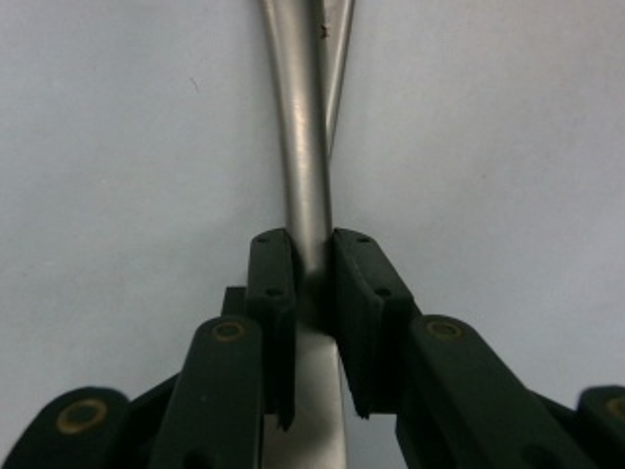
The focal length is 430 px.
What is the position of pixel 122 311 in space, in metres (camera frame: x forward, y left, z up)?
(0.111, 0.052, -0.021)

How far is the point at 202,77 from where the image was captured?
11.1 centimetres

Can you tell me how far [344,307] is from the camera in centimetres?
8.9

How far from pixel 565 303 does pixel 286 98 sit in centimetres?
10.5

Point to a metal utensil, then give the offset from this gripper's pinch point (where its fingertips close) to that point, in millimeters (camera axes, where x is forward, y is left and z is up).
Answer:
[301,147], offset (-21, 2, 27)

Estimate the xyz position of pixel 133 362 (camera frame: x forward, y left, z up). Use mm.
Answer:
(112, 49, -35)

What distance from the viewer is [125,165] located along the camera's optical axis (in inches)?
4.29

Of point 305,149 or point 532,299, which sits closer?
point 305,149

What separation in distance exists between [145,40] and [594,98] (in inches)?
5.12

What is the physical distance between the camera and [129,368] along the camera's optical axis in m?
0.112

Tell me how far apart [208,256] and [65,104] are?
5.5cm

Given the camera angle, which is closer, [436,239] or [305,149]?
[305,149]

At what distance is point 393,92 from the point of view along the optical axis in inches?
4.78

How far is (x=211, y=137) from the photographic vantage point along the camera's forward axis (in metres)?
0.113

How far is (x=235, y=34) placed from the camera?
0.113 metres

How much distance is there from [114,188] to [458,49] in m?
0.103

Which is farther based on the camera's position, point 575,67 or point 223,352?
point 575,67

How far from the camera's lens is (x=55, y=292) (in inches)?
4.21
